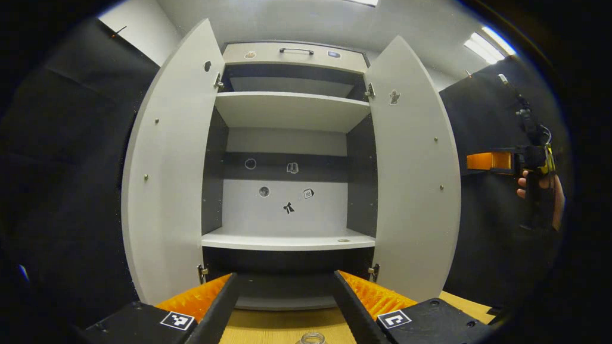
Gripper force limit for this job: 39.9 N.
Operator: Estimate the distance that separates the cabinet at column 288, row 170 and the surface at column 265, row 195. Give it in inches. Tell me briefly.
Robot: Roughly 5.3 in.
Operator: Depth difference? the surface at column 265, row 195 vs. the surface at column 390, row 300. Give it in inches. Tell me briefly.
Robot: Something like 23.6 in.
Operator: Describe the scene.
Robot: A white cabinet stands with both doors wide open, showing nearly empty shelves and a dark interior with a few small markings on the back. Two black and orange gripper fingers reach in from the bottom, above a yellowish wood-like surface. Dark panels stand on both sides, and a hand holds another orange and black device at the right.
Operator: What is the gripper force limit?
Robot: 39.9 N.
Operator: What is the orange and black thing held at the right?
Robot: It looks like a hand-held gripper with an orange finger, held in someone's hand.
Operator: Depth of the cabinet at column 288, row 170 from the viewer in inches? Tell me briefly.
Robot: 27.8 in.
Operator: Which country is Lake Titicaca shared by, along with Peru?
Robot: Bolivia.
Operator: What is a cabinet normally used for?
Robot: It is normally used for storing things on shelves or behind doors.
